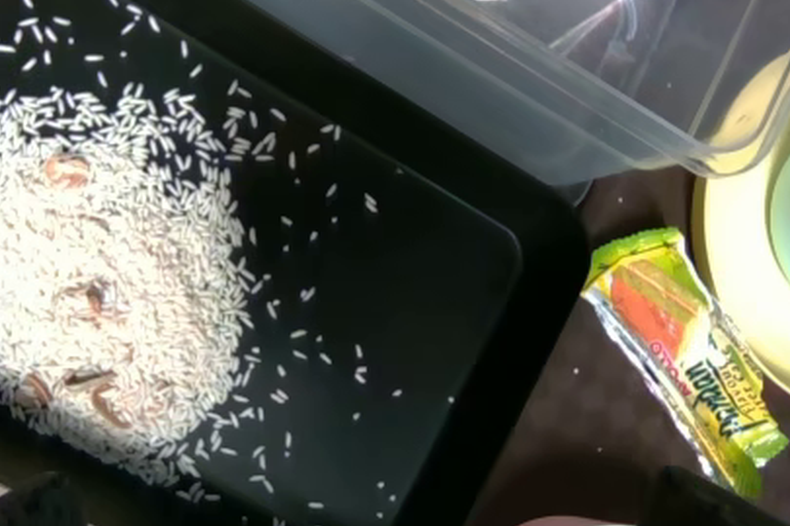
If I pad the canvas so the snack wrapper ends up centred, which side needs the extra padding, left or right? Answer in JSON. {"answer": "right"}
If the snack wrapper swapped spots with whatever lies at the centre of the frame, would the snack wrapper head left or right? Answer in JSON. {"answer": "left"}
